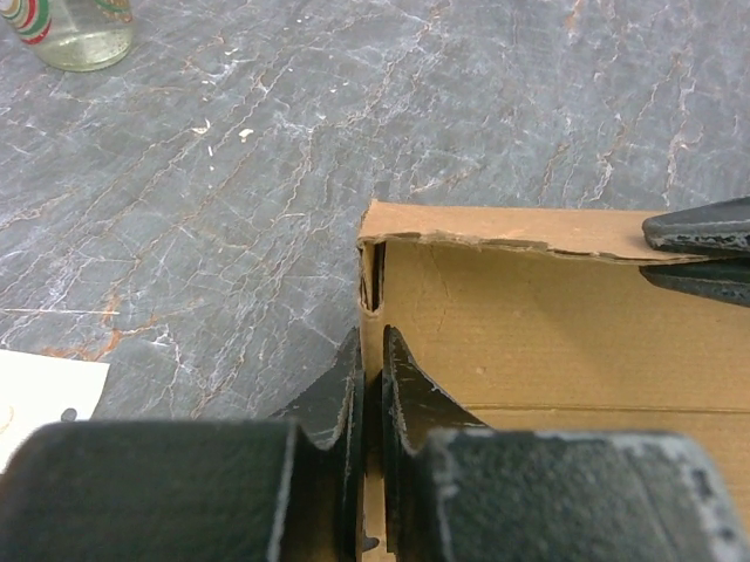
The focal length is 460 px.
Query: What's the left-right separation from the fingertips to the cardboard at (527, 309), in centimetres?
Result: right by 5.5
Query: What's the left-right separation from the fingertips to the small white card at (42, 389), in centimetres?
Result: left by 13.2
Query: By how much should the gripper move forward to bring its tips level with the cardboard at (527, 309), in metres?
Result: 0.019
